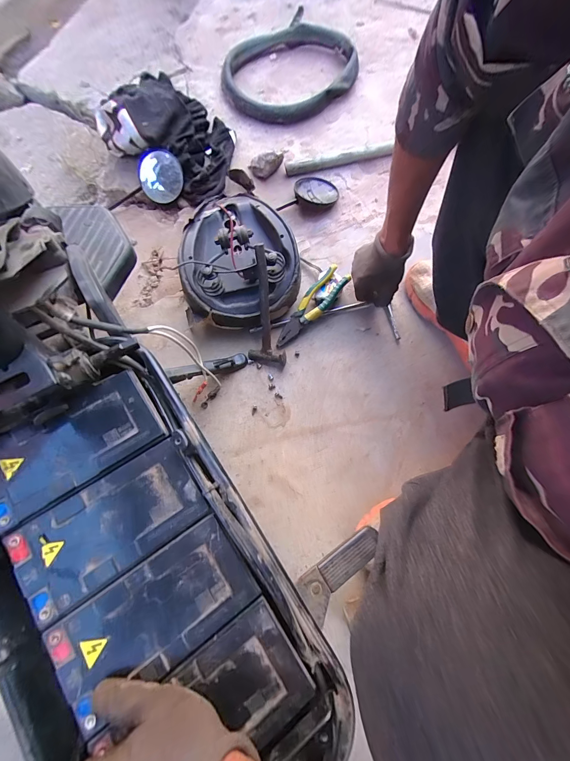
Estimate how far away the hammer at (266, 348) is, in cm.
57.2
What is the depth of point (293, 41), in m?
0.758
